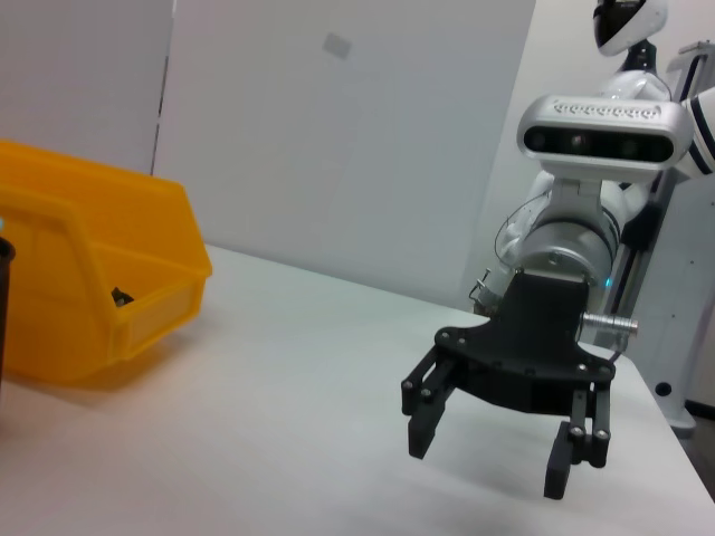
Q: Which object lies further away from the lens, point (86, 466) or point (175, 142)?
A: That's point (175, 142).
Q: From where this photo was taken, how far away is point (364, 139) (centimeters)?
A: 80.0 centimeters or so.
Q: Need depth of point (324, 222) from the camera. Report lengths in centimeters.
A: Looks like 82.9 centimeters.
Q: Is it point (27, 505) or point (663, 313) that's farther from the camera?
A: Looks like point (663, 313).
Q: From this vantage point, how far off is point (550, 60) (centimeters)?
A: I'd say 186.4 centimeters.
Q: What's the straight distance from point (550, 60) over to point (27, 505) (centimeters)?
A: It's about 182.6 centimeters.
